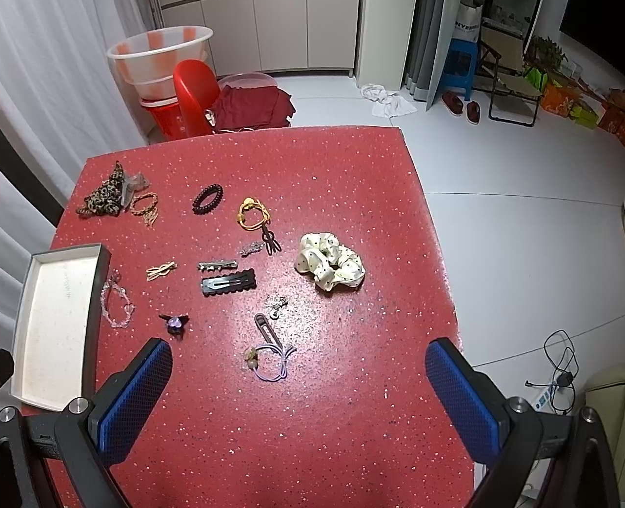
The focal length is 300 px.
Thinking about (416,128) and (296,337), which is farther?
(416,128)

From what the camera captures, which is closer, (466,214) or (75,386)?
(75,386)

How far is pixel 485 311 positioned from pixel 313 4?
170.8cm

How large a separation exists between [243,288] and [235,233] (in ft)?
0.324

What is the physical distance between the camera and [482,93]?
1.725 m

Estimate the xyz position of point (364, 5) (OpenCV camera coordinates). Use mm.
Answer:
(297, -1313, 1166)

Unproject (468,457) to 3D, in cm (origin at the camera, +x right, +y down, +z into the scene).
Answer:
(22.1, 28.0, 30.4)

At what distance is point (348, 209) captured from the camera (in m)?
0.494

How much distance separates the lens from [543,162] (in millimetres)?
1412

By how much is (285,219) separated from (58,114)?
0.800m

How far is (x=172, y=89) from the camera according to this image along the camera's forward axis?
3.397 feet

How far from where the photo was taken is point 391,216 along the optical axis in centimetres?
48.9

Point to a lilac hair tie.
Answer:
(272, 362)

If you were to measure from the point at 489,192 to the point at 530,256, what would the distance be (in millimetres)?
370

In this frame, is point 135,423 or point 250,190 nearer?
point 135,423

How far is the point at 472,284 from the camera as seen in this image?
1.039 metres

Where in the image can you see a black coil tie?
[208,198]

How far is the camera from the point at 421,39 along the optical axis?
4.117 feet

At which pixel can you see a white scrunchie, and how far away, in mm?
[330, 260], 419 mm

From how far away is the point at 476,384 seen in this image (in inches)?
3.05
